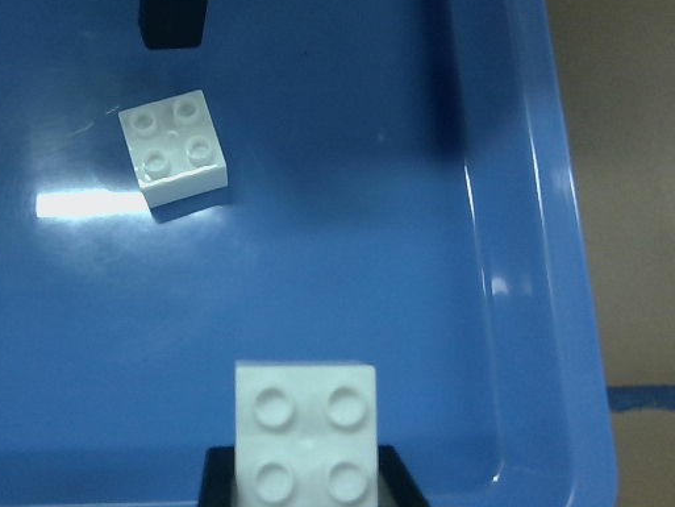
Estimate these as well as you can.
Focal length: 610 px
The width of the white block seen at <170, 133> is 3.1 cm.
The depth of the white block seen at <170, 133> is 21.9 cm.
